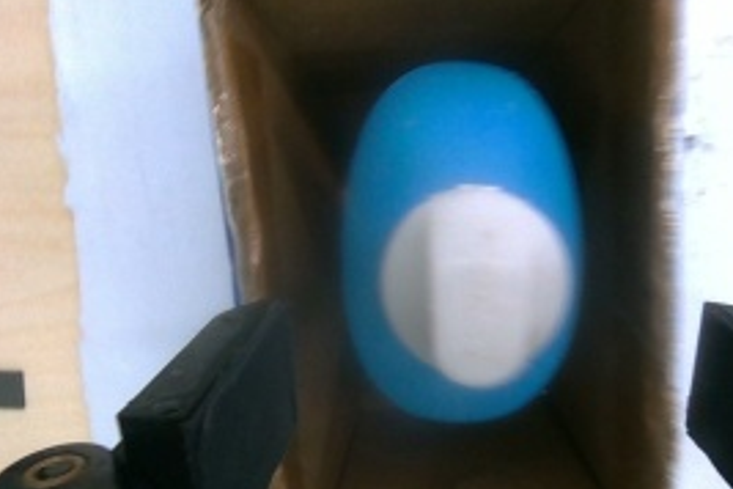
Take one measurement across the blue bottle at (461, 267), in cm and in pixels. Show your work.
Real size ≈ 8.8 cm
Endpoints: (461, 61), (461, 421)
Apparent size = 421 - 61 = 360 px
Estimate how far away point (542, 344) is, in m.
0.126
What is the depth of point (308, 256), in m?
0.185
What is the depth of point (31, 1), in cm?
29.2
